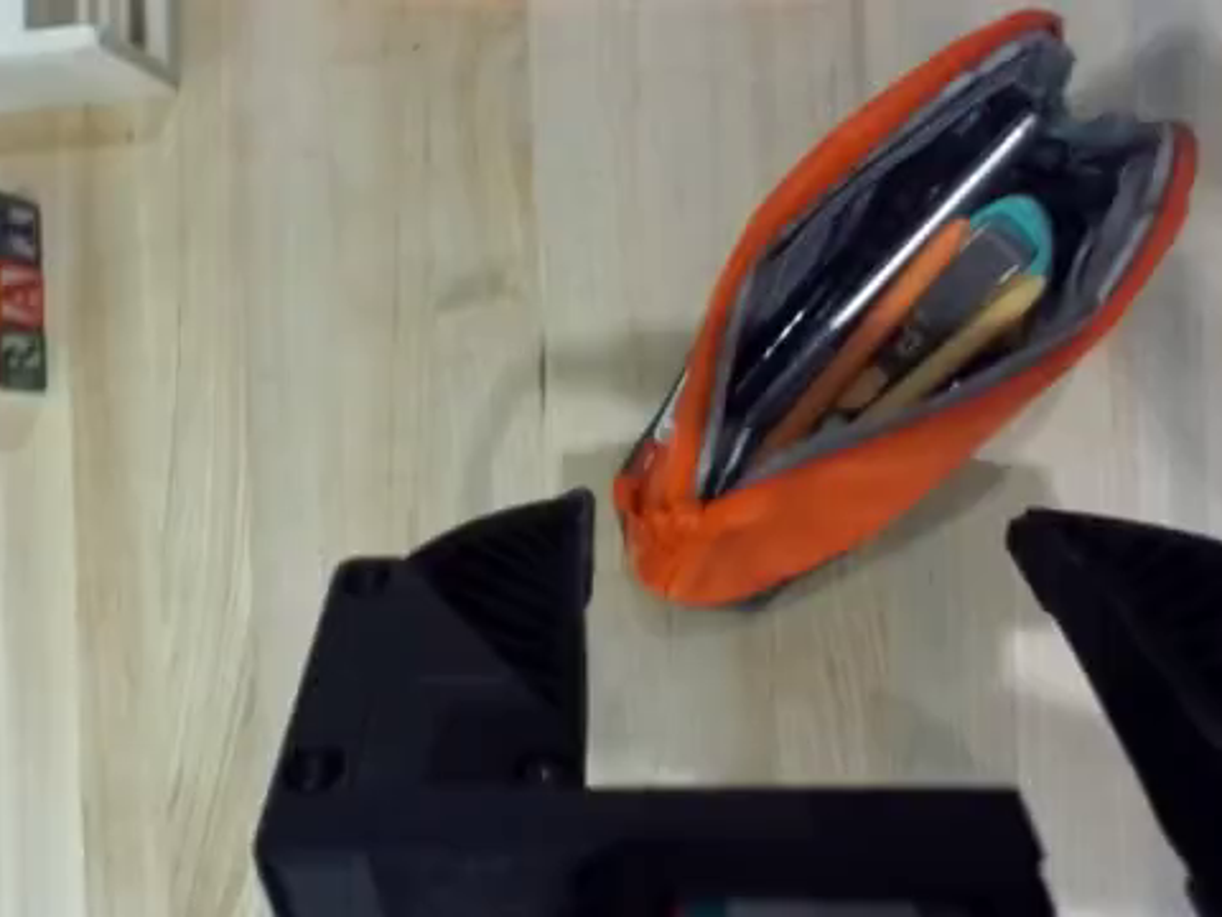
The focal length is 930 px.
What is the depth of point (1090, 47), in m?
0.349
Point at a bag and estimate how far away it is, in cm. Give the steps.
Pixel: (765, 480)
Edges: (769, 196), (988, 437)
Span in the image = sqrt((988 - 769)^2 + (437 - 196)^2) = 326 px
True span ≈ 9.9 cm
Distance from the camera = focal length * true span / span in the image = 930 * 9.9 / 326 = 28.2 cm
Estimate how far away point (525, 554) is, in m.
0.170
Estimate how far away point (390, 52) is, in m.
0.405
